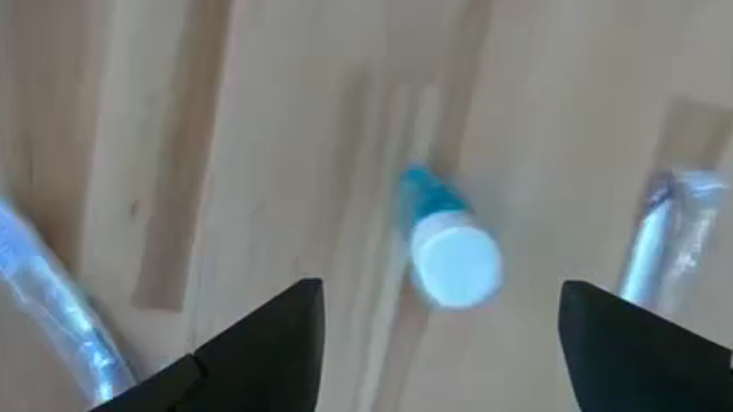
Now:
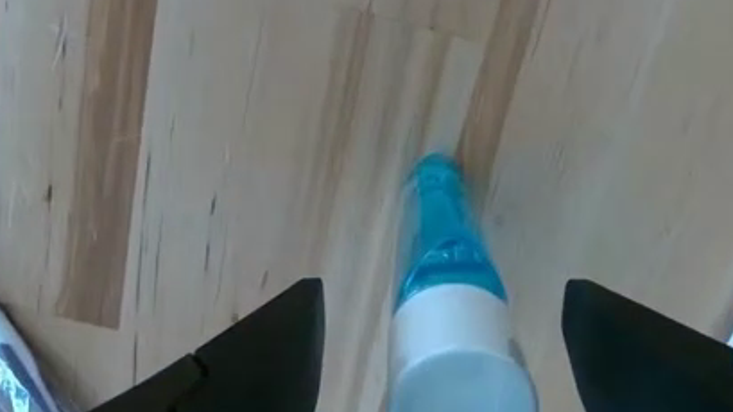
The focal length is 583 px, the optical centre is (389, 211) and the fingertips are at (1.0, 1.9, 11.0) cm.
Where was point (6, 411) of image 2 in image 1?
[92, 384]
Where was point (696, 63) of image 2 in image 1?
[577, 99]
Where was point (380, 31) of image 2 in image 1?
[373, 85]
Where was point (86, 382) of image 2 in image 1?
[155, 356]
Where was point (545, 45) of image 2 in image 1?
[483, 89]
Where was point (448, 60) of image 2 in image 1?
[420, 101]
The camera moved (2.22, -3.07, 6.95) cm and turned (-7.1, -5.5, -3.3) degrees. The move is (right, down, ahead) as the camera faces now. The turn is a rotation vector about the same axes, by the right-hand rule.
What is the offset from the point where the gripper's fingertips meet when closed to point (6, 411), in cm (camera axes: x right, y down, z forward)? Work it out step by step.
Match in image 1: (92, 384)
Lens distortion: small
Corrected for the turn = (92, 384) rotated by (7.1, 5.5, 3.3) degrees = (159, 288)
Parallax in x = 159 − 6 = 153 px
Pixels from centre = 159 − 389 = -230 px
Depth = (focal length × move right − pixels from centre × move ahead) / parallax = (583 × 2.22 − (-230) × 6.95) / 153 = (1294.26 − (-1598.5)) / 153 = 2892.76 / 153 = 18.9 cm
Right of the camera ≈ -12.6 cm
Down from the camera ≈ 6.6 cm
From the fingertips = (right, down, depth) − fingertips = (-12.6, 6.6, 18.9) − (1.0, 1.9, 11.0) = (-13.6, 4.7, 7.9) cm
Between the fingers? no
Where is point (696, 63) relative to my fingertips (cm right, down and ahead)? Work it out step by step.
Match in image 1: (577, 99)
Lens distortion: small
Corrected for the turn = (577, 99) rotated by (7.1, 5.5, 3.3) degrees = (657, 30)
Parallax in x = 657 − 696 = -39 px
Pixels from centre = 657 − 389 = 268 px
Depth = (focal length × move right − pixels from centre × move ahead) / parallax = (583 × 2.22 − 268 × 6.95) / (-39) = (1294.26 − 1862.6) / (-39) = -568.34 / (-39) = 14.6 cm
Right of the camera = (x − centre x) × depth / focal length = (696 − 389) × 14.6 / 583 = 7.7 cm
Down from the camera = (y − centre y) × depth / focal length = (63 − 211) × 14.6 / 583 = -3.7 cm
From the fingertips = (right, down, depth) − fingertips = (7.7, -3.7, 14.6) − (1.0, 1.9, 11.0) = (6.7, -5.6, 3.6) cm
Between the fingers? no
